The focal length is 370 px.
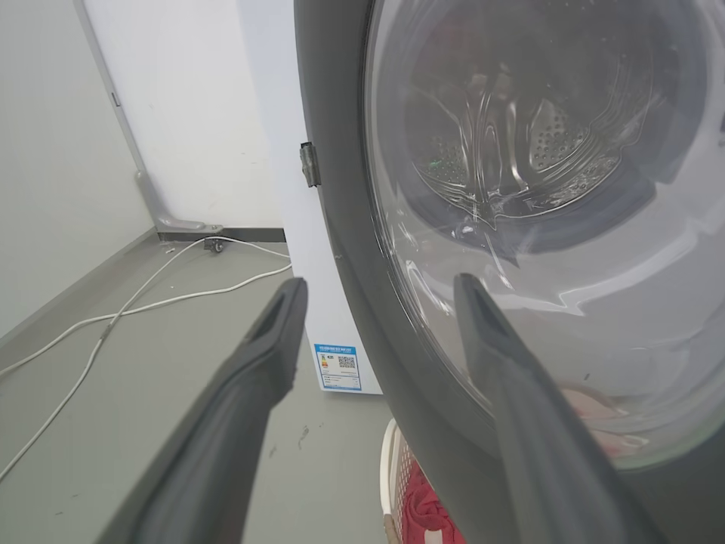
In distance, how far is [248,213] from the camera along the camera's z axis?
1.210m

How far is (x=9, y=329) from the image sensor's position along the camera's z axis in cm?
85.3

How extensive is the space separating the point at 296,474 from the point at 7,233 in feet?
2.669

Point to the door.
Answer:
(340, 188)

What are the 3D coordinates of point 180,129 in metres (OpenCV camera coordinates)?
(-0.519, -0.407, 1.087)

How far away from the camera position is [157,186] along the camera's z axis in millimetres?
1212

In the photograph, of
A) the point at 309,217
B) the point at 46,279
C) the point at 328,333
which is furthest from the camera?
the point at 46,279

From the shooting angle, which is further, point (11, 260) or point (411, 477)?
point (11, 260)

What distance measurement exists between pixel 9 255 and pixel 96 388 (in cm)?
35.9

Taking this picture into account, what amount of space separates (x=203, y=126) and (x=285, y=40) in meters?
0.819

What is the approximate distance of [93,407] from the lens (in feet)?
2.490

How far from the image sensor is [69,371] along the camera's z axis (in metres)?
0.847

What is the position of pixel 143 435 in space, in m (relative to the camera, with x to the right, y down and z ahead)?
(-0.388, 0.291, 0.690)

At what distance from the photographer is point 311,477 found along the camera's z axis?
1.923 ft

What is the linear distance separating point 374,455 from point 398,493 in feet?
0.557

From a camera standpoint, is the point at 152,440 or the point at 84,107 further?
the point at 84,107

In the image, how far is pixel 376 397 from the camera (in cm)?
68.9

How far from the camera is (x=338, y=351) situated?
24.03 inches
